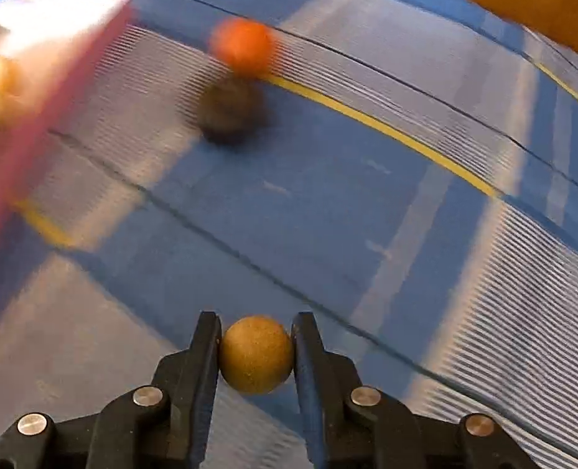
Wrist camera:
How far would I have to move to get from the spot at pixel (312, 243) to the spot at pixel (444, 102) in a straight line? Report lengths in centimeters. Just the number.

13.6

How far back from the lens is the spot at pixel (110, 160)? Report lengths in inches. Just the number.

7.7

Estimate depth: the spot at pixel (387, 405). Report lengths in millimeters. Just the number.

80

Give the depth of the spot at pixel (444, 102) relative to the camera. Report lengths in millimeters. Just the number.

226

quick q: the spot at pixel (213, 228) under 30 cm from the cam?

yep

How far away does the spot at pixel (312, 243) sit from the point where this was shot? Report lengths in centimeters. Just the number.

18.1

